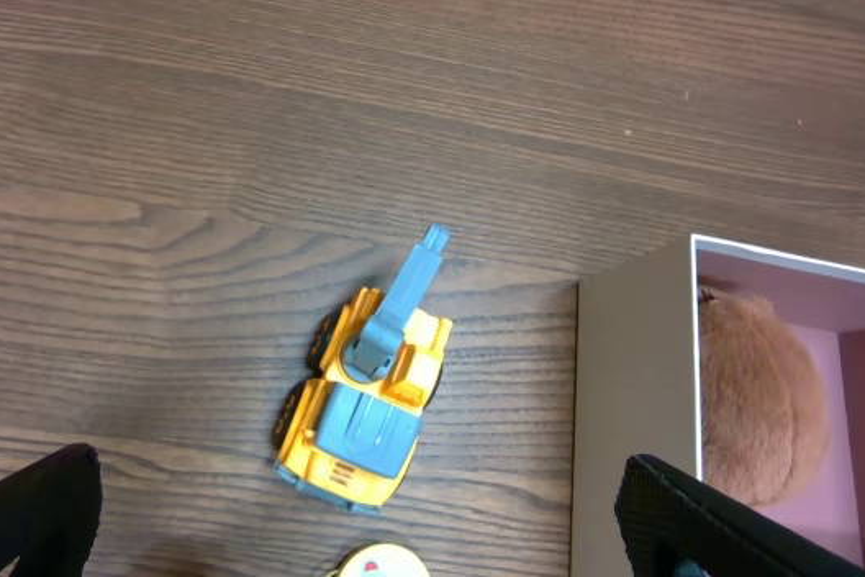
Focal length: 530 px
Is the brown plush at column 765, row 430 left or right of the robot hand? right
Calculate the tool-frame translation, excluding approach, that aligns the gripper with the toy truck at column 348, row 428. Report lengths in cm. left 0.6 / down 7.4
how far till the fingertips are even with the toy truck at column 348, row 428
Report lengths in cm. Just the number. 9.6
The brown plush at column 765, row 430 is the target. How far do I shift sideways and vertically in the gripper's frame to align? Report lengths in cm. right 18.6 / down 9.6
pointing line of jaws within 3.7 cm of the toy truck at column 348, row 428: no
